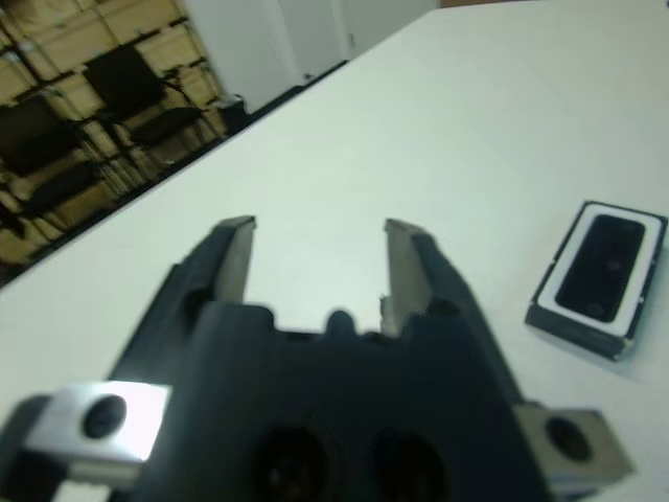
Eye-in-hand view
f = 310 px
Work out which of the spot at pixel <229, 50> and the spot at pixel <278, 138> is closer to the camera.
spot at pixel <278, 138>
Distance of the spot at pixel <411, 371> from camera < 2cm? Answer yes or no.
no
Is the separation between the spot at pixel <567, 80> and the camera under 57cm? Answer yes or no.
yes
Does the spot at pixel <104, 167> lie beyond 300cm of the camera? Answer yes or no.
no
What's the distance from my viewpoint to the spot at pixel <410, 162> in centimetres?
35.6
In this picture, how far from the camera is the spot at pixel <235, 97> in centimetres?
237.4
